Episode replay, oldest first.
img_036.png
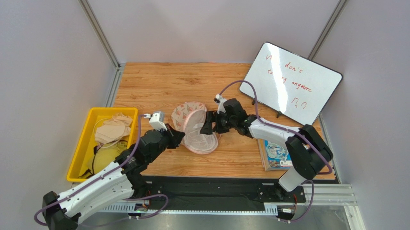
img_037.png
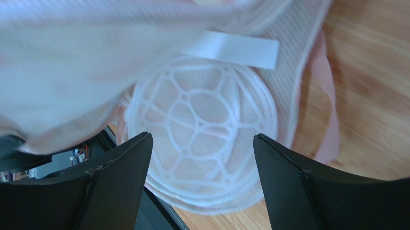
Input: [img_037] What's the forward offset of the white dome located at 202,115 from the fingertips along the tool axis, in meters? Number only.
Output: 0.059
